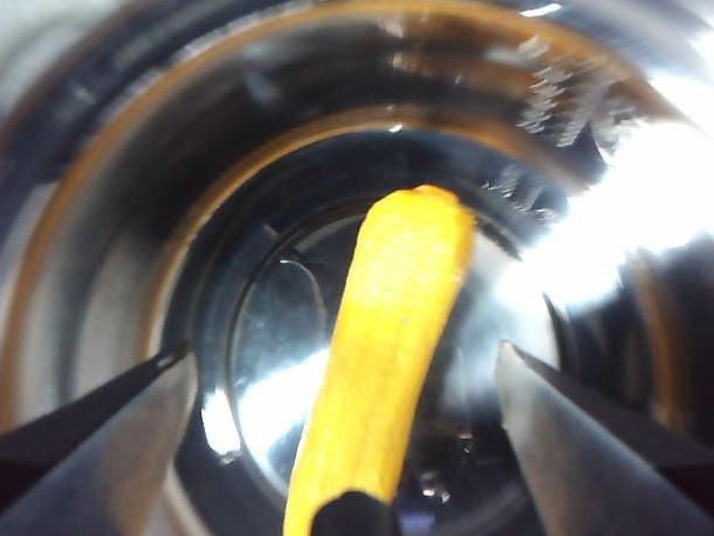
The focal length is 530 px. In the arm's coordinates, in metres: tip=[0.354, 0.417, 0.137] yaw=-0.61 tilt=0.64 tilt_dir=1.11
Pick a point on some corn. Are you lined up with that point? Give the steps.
Corn: pixel (389, 348)
Where the gripper would land if it went straight down: (355, 361)
Offset right in the picture ≈ 0.011 m
Offset up in the picture ≈ 0.004 m
Picture right, in the arm's axes = (cos(yaw), sin(yaw)) = (cos(-0.61), sin(-0.61)) = (0.820, -0.573)
Picture up, in the arm's axes = (-sin(yaw), cos(yaw)) = (0.573, 0.820)
Move = offset right × picture right + offset up × picture up = 0.011 × (0.820, -0.573) + 0.004 × (0.573, 0.820) = (0.011, -0.003) m
Goal = tip + move = (0.354, 0.417) + (0.011, -0.003) = (0.365, 0.414) m
Length of the move = √(0.011² + (-0.003)²) = 0.011 m
Lined up (within 0.02 m)? 0.011 < 0.02, so yes
